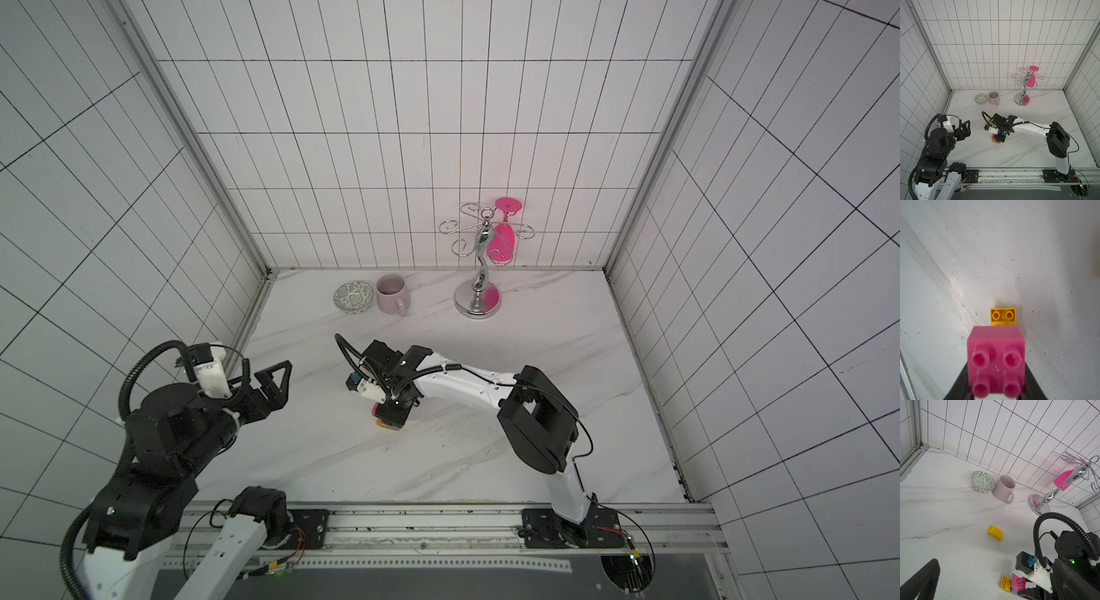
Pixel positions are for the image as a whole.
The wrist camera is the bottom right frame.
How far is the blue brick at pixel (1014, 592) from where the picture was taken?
Approximately 32.4 cm
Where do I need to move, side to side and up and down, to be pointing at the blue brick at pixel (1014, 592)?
Right by 5.9 cm and down by 28.1 cm
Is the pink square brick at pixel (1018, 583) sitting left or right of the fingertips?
Right
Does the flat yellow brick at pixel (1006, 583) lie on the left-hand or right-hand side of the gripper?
Right
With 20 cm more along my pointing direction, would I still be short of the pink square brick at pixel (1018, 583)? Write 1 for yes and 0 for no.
0
